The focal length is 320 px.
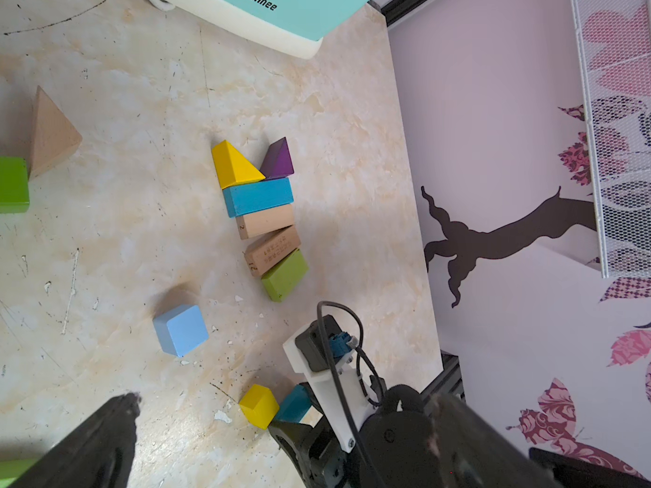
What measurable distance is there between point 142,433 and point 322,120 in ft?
1.387

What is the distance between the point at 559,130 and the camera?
2.016ft

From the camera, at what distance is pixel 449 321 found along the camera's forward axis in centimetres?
76.4

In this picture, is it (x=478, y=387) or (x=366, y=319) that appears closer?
(x=366, y=319)

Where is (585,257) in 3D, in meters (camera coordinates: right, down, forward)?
(0.438, 0.021, 0.618)

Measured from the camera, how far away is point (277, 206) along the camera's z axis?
0.366m

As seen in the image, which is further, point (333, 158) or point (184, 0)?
point (333, 158)

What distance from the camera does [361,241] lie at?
52.1cm

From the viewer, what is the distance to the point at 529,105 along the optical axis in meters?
0.631

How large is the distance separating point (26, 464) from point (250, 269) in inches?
8.68

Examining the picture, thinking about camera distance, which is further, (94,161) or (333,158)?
(333,158)

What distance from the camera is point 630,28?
0.547 m

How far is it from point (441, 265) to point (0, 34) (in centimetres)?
76.9

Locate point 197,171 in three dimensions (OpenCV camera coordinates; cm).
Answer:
(-13.1, -6.9, 30.2)

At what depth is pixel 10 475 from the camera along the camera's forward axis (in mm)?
161

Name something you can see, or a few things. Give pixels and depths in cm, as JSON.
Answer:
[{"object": "purple wedge", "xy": [278, 160], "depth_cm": 35.8}, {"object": "green bar", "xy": [284, 275], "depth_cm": 36.4}, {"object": "yellow wedge", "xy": [232, 164], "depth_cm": 30.3}, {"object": "teal bar", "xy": [257, 202], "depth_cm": 34.1}]

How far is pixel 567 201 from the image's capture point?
0.621 meters
